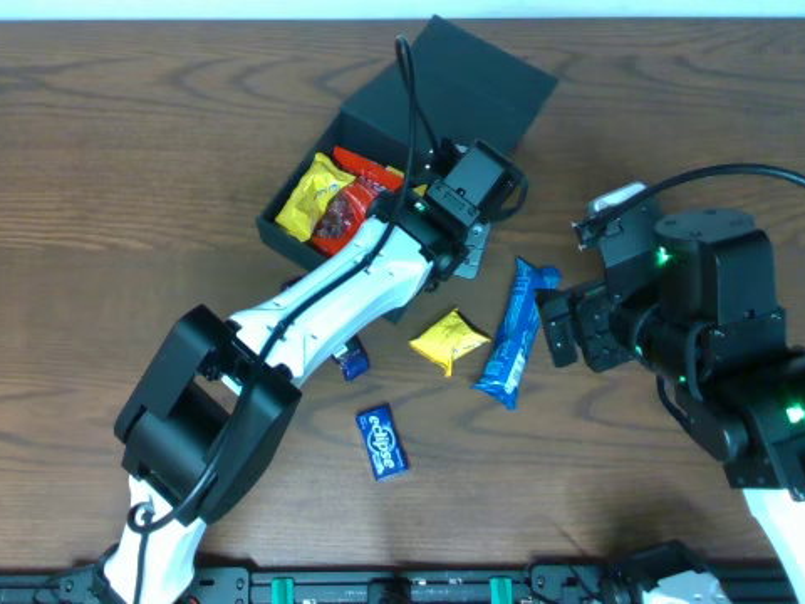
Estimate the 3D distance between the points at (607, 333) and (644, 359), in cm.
4.9
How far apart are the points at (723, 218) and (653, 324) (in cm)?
9.1
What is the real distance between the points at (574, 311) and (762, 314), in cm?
14.9
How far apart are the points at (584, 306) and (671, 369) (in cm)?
8.9
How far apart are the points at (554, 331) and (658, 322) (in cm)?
9.1
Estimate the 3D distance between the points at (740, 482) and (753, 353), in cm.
7.8
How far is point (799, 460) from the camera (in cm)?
41.3
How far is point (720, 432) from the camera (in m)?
0.43
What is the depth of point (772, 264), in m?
0.45
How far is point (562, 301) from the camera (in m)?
0.59
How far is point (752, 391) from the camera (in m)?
0.43
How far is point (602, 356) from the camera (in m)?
0.59
